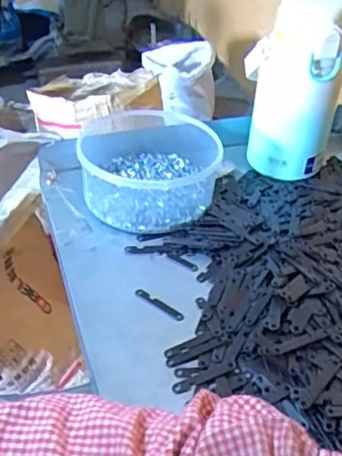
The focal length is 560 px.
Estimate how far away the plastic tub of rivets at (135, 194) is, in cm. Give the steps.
Opposite edges: (76, 154), (223, 154)
Physical size ≈ 16.2 cm
Apparent size = 223 − 76 = 147 px
Depth = focal length × physical size / apparent size = 560 × 16.2 / 147 = 61.7 cm
